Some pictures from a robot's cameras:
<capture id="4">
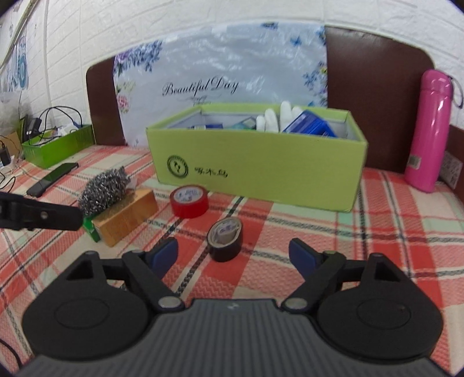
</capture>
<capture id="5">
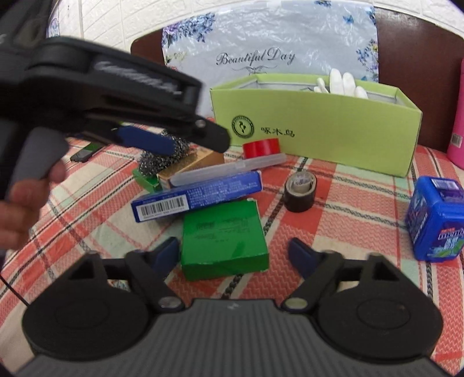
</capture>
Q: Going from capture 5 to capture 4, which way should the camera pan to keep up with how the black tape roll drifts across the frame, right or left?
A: left
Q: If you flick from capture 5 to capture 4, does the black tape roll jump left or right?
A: left
